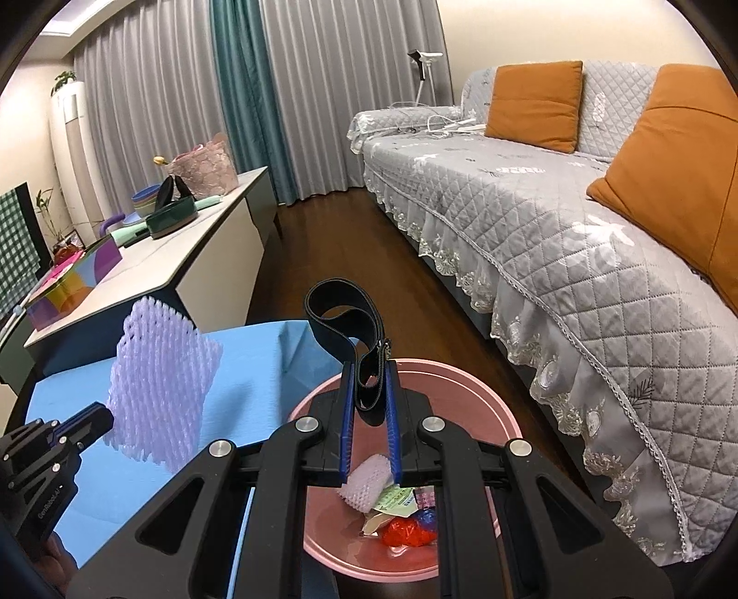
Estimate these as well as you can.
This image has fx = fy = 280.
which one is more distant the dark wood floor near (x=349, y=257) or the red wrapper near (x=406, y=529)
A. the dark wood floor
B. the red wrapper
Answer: A.
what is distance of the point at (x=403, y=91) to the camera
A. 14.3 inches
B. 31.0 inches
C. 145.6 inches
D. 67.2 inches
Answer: D.
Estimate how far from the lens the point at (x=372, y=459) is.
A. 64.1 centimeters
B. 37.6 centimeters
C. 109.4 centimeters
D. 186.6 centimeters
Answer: B.
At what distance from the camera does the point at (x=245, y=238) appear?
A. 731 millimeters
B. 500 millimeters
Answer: A.
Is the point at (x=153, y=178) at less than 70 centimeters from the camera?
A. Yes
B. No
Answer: B.
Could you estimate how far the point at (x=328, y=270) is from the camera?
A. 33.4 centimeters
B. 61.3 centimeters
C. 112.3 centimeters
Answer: C.
